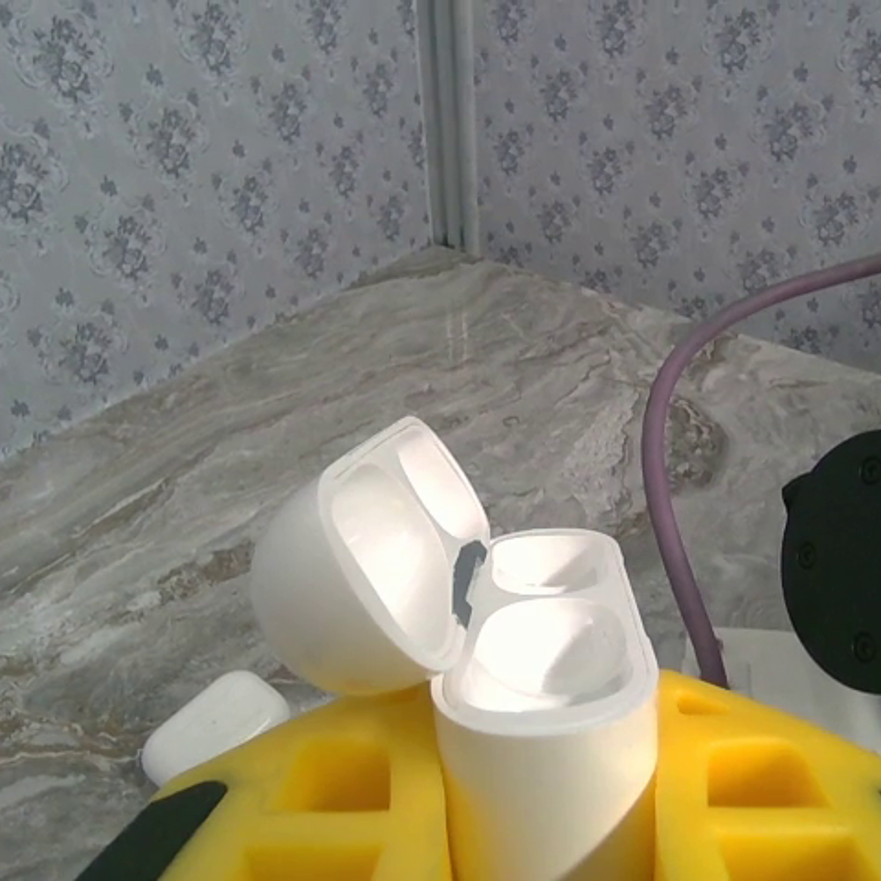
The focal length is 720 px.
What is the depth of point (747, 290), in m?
0.722
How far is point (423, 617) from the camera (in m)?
0.069
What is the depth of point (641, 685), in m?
0.061
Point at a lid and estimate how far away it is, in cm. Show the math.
Location: (368, 560)
Edges: (316, 481), (442, 670)
Apparent span = sqrt((442 - 316)^2 + (670 - 481)^2) = 227 px
Physical span: about 2.1 cm
Distance = focal length * physical span / apparent span = 720 * 2.1 / 227 = 6.7 cm
